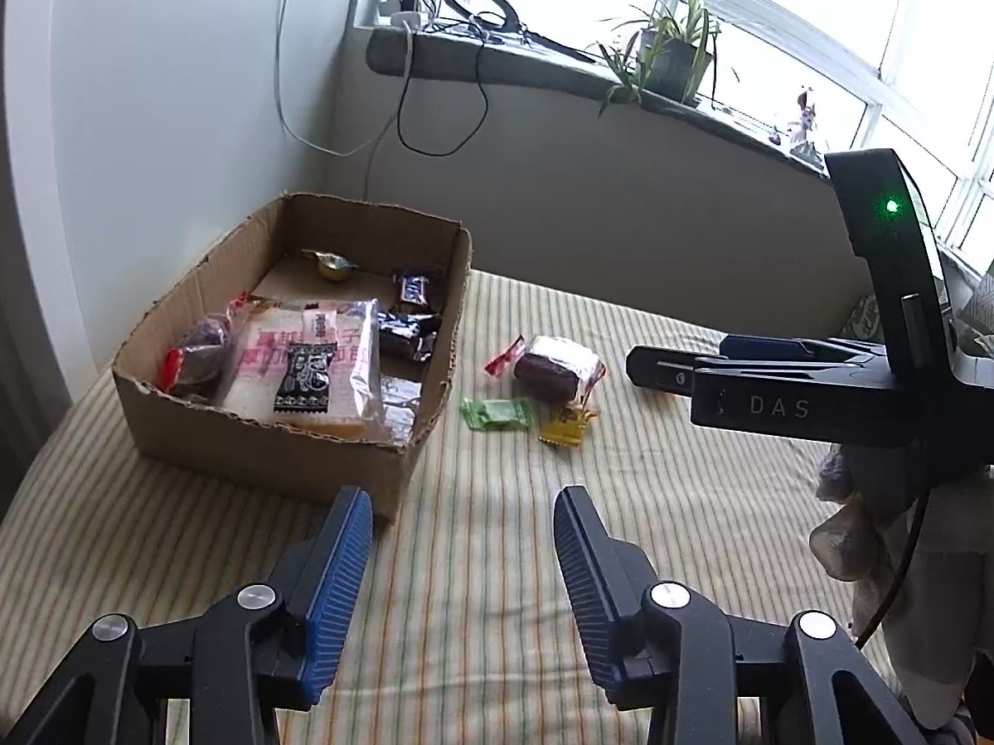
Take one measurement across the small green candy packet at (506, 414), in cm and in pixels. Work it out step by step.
True size: about 4.8 cm
Opposite edges: (462, 414), (531, 414)
Size in the image = 531 - 462 = 69 px
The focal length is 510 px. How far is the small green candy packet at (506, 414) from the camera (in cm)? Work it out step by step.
Distance from the camera = focal length * true size / size in the image = 510 * 4.8 / 69 = 35.5 cm
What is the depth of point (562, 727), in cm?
18.4
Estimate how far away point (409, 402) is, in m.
0.323
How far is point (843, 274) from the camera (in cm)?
83.8
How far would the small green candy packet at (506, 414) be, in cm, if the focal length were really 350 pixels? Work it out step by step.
Distance from the camera = focal length * true size / size in the image = 350 * 4.8 / 69 = 24.3 cm
